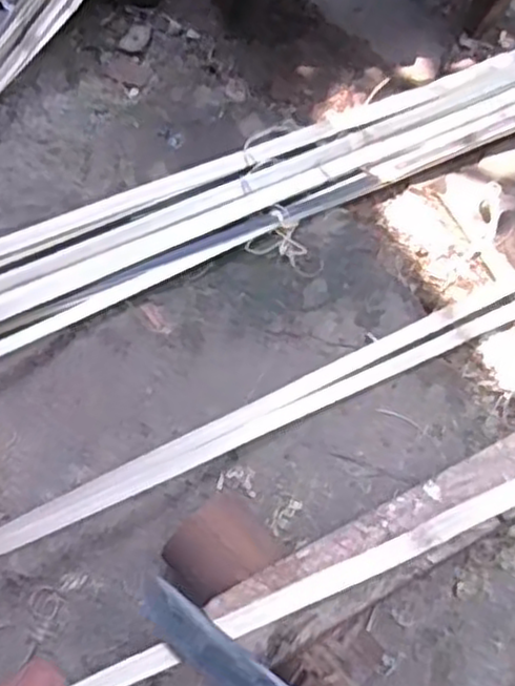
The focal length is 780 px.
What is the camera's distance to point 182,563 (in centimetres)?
61.3

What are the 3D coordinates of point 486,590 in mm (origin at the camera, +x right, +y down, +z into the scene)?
(185, 201, 638)

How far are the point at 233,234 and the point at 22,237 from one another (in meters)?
0.22

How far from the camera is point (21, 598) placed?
65.1 cm

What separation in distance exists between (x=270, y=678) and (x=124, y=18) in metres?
0.79

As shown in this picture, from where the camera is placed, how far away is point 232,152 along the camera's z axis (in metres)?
0.86

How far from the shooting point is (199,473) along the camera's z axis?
0.69 metres

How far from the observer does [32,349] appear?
0.75 metres

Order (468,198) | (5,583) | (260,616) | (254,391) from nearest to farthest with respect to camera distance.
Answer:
(260,616) → (5,583) → (254,391) → (468,198)

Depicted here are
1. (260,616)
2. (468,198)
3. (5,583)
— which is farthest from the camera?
(468,198)

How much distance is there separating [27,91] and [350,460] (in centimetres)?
56.6

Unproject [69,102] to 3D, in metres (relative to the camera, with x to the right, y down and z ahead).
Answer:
(-0.216, -0.277, 0.896)

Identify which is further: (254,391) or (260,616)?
(254,391)

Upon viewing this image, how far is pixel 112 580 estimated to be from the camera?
0.66 meters

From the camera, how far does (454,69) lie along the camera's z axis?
93.4cm

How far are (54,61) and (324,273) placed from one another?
1.409ft

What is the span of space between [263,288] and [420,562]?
0.32 m

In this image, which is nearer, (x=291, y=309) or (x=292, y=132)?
(x=291, y=309)

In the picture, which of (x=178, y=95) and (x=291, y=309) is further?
(x=178, y=95)

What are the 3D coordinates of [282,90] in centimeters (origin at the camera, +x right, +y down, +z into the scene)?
(3.0, -30.5, 94.2)

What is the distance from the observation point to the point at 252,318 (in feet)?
2.51

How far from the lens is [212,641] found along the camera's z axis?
0.54m

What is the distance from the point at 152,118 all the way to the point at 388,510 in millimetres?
541
